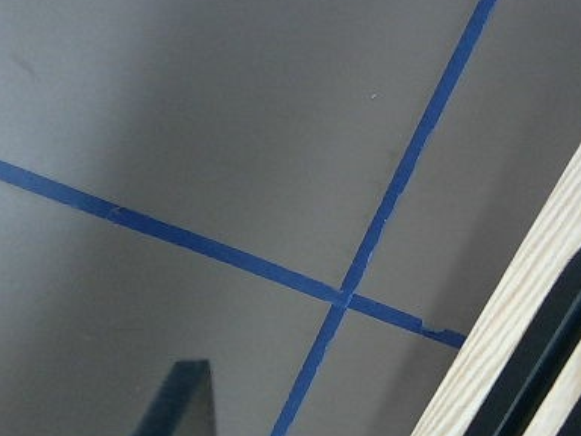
Prompt: depth from camera for the spot at <205, 433>
Response: 0.140 metres or so.

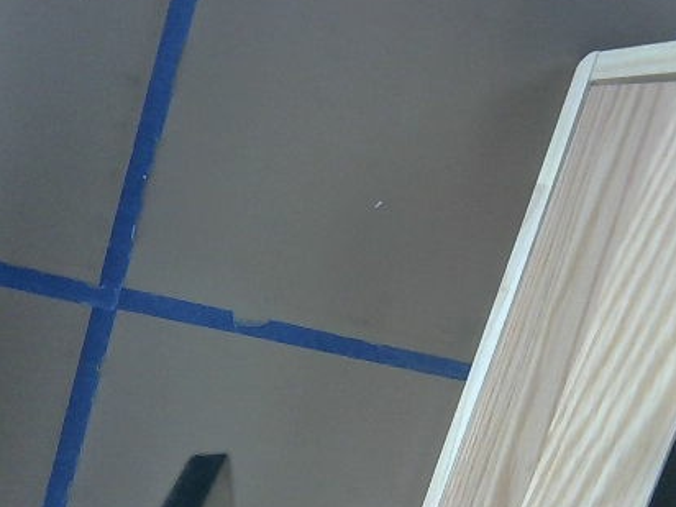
Prompt: depth from camera for the spot at <284, 291>
Response: 0.357 metres or so.

